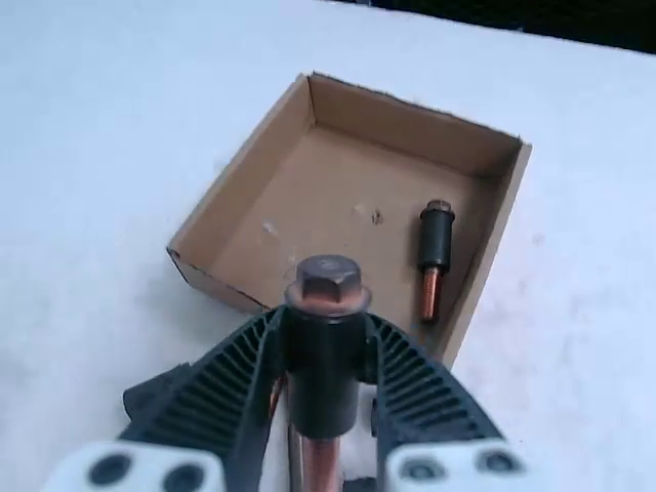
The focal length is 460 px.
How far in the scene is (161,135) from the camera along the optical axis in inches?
13.53

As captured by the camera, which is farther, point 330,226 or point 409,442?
point 330,226

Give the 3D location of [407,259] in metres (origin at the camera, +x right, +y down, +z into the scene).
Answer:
(0.041, 0.008, 0.275)

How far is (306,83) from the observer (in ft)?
0.983

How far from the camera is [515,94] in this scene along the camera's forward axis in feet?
1.131

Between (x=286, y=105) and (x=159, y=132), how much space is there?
0.112 m

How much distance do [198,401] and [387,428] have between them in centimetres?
3.7

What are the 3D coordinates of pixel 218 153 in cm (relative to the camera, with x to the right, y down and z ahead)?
(-8.7, -6.7, 33.2)

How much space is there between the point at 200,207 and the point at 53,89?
0.735 feet

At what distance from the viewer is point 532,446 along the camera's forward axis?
0.737ft

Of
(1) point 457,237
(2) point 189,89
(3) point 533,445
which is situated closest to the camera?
(3) point 533,445

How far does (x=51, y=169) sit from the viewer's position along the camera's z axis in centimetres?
33.3

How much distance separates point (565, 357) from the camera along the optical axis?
24.5 cm

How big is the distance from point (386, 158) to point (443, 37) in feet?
0.469

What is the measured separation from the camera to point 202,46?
0.392 m

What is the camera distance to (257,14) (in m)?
0.409

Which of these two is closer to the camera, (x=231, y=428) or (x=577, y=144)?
(x=231, y=428)

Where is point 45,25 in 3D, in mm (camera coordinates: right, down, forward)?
(-270, -204, 423)

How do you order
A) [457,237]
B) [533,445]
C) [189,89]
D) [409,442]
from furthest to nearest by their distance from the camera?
1. [189,89]
2. [457,237]
3. [533,445]
4. [409,442]

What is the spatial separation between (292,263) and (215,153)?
4.45 inches

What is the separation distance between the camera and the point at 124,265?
290 mm

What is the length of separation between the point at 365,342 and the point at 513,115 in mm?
274

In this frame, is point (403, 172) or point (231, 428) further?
point (403, 172)
